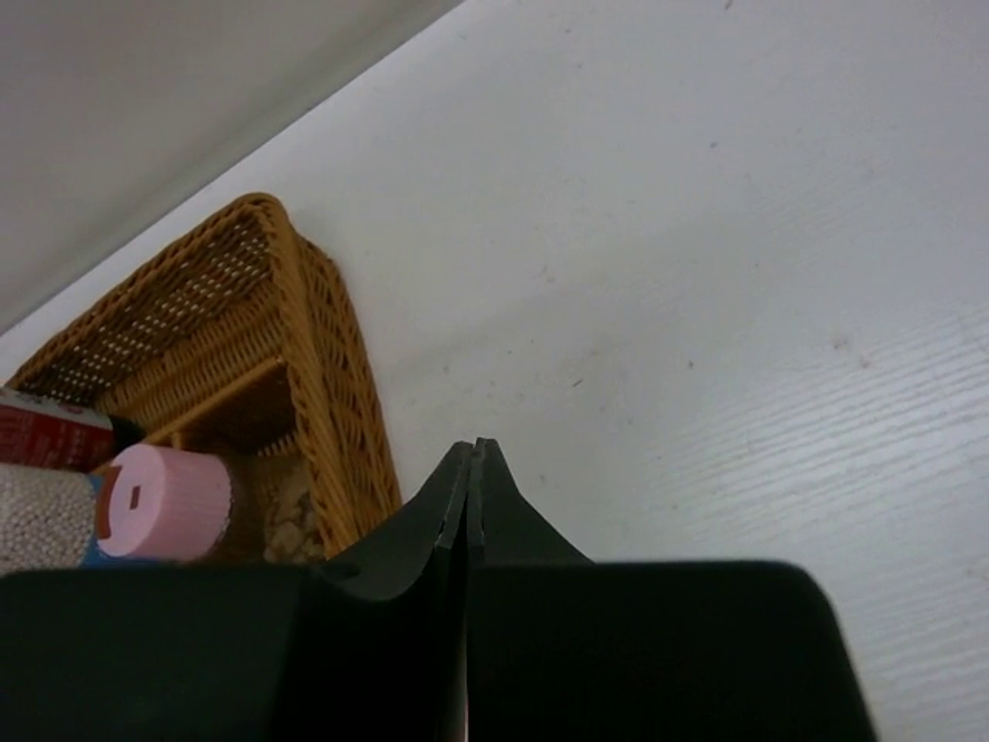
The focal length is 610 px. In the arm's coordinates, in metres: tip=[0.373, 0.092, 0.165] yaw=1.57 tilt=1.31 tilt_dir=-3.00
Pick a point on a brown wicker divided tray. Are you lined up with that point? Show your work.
Brown wicker divided tray: pixel (227, 347)
Going straight down, the gripper lands at: (642, 531)
Gap right in the picture ≈ -0.267 m
Gap up in the picture ≈ 0.143 m
Picture right, in the arm's axes = (cos(yaw), sin(yaw)) = (cos(1.57), sin(1.57)) = (0.001, 1.000)
Picture up, in the arm's axes = (-sin(yaw), cos(yaw)) = (-1.000, 0.001)
Move = gap right * picture right + gap up * picture up = -0.267 * (0.001, 1.000) + 0.143 * (-1.000, 0.001) = (-0.143, -0.267) m
Goal = tip + move = (0.373, 0.092) + (-0.143, -0.267) = (0.230, -0.175) m
Distance to move = sqrt((-0.143)^2 + (-0.267)^2) = 0.303 m
Lined up (within 0.02 m)? 0.303 >= 0.02, so no
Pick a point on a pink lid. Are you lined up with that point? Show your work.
Pink lid: pixel (163, 509)
Going straight down, the gripper lands at: (642, 531)
Gap right in the picture ≈ -0.159 m
Gap up in the picture ≈ 0.006 m
Picture right, in the arm's axes = (cos(yaw), sin(yaw)) = (cos(1.57), sin(1.57)) = (0.001, 1.000)
Picture up, in the arm's axes = (-sin(yaw), cos(yaw)) = (-1.000, 0.001)
Move = gap right * picture right + gap up * picture up = -0.159 * (0.001, 1.000) + 0.006 * (-1.000, 0.001) = (-0.006, -0.159) m
Goal = tip + move = (0.373, 0.092) + (-0.006, -0.159) = (0.367, -0.067) m
Distance to move = sqrt((-0.006)^2 + (-0.159)^2) = 0.159 m
Lined up (within 0.02 m)? 0.159 >= 0.02, so no
